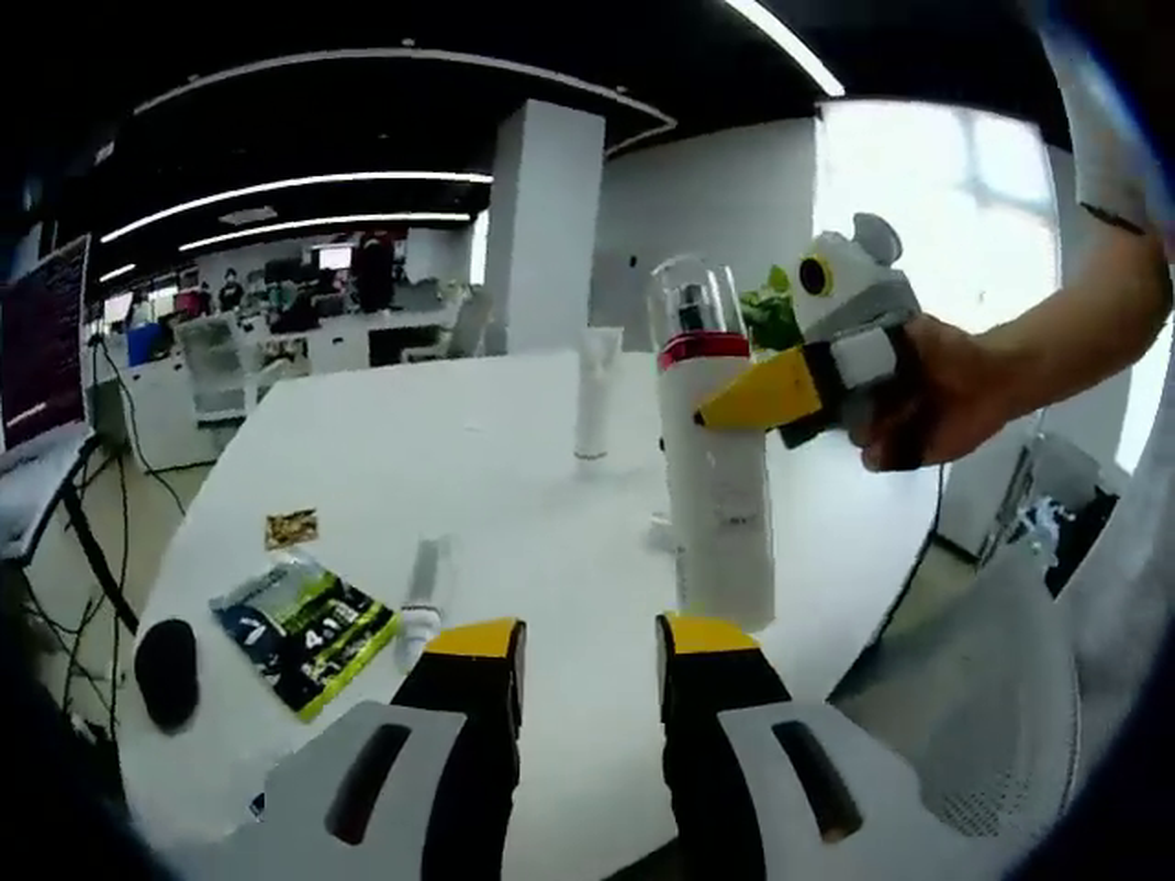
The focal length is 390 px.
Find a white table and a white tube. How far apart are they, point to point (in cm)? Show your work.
White table: pixel (368, 459), depth ~ 46.9 cm
White tube: pixel (597, 391), depth ~ 43.8 cm
Gap across the image ~ 32.3 cm
Depth gap = 46.9 - 43.8 = 3.1 cm
Distance = sqrt(gap across the image**2 + depth gap**2) = sqrt(32.3**2 + 3.1**2) = 32.4 cm
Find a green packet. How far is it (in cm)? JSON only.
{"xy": [303, 624], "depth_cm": 20.5}
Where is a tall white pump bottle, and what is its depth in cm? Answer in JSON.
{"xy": [718, 492], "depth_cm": 14.4}
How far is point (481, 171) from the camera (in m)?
3.831
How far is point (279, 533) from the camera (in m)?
0.294
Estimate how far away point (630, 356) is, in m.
1.360
